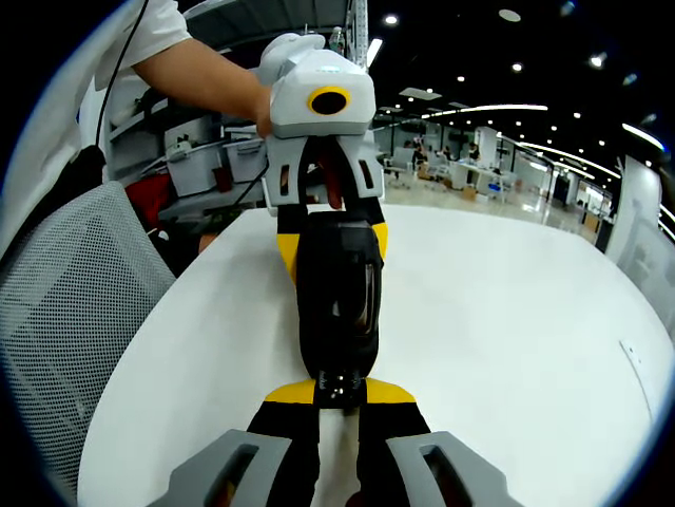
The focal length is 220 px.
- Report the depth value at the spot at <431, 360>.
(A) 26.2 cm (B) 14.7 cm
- (B)
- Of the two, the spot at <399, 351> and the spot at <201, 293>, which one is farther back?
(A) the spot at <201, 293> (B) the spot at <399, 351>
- (A)
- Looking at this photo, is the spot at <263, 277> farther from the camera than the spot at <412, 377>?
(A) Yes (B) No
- (A)
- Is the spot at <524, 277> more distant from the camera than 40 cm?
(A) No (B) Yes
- (A)
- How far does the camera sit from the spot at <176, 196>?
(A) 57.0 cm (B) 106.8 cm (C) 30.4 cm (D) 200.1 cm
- (B)
